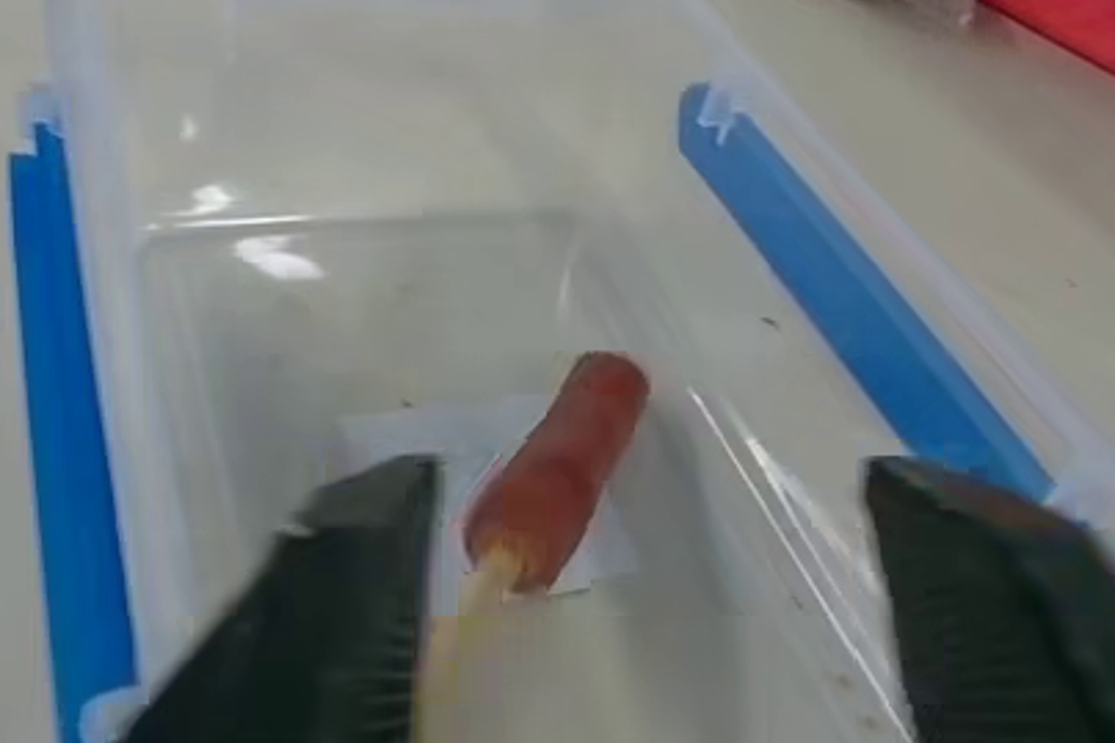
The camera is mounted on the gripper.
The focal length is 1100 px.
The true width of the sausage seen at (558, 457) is 1.8cm.
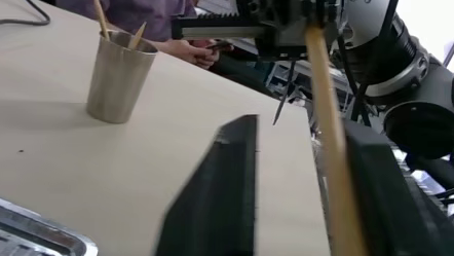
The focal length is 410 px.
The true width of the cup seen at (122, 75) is 5.1cm.
